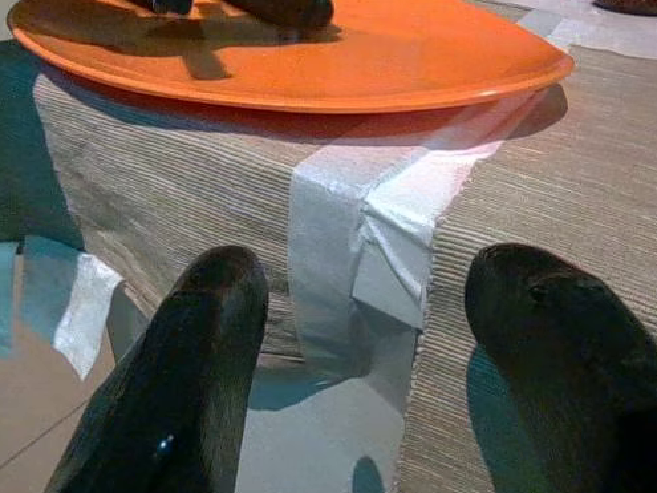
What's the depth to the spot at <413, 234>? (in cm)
13.7 cm
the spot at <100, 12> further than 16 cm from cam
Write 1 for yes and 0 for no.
1
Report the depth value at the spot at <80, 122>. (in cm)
19.8 cm
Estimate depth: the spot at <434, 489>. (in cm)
16.0 cm
